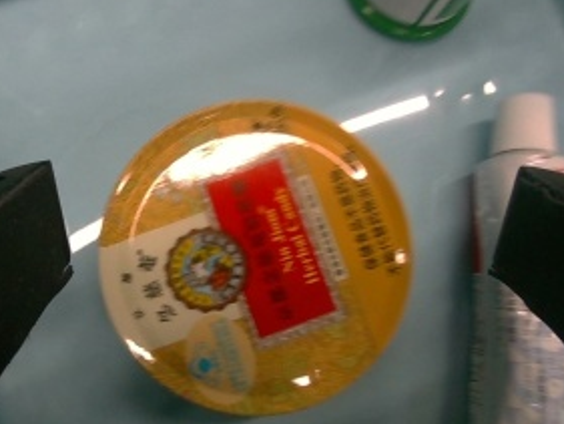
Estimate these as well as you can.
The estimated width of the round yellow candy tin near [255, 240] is 69 millimeters.
